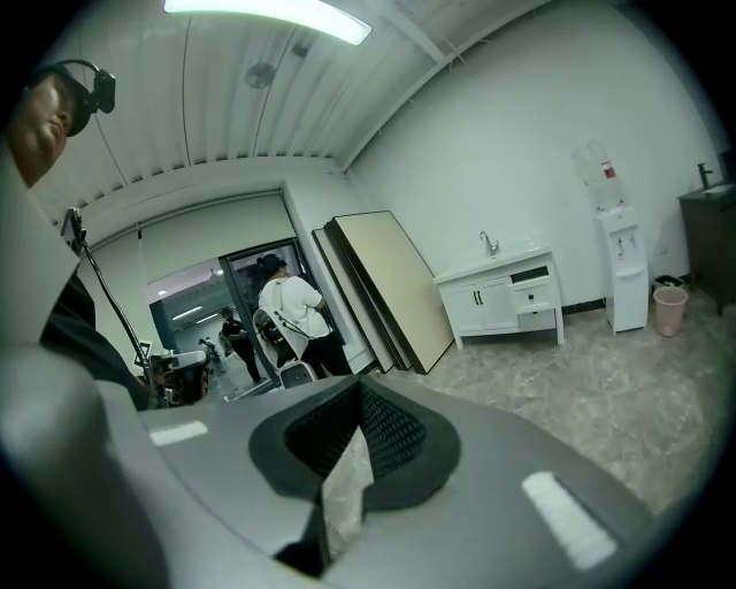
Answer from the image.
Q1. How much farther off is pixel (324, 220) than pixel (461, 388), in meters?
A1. 0.95 m

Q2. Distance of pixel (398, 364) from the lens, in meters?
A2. 1.82 m

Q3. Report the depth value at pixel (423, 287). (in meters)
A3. 1.96 m

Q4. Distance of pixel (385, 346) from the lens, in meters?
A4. 1.95 m

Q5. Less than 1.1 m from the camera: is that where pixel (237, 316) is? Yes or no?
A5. No

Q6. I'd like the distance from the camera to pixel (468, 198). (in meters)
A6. 1.52 m

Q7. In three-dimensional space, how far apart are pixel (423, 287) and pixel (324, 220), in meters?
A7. 1.48 m

